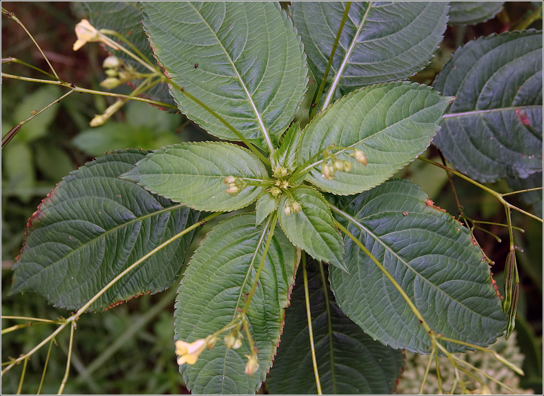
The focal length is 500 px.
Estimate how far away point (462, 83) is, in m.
0.20
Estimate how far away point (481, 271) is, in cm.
16.0
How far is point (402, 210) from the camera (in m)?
0.16
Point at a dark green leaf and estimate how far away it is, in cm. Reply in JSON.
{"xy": [101, 237], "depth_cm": 17.5}
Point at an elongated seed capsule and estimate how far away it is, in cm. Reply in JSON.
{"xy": [508, 280], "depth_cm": 15.7}
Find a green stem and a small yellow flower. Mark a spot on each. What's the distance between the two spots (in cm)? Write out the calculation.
Green stem: pixel (382, 270), depth ≈ 14.2 cm
Small yellow flower: pixel (89, 35), depth ≈ 12.3 cm
Difference in the image plane ≈ 9.8 cm
Depth difference = 14.2 - 12.3 = 1.9 cm
Straight-line distance = √(difference in the image plane² + depth difference²) = √(9.8² + 1.9²) = 10.0 cm
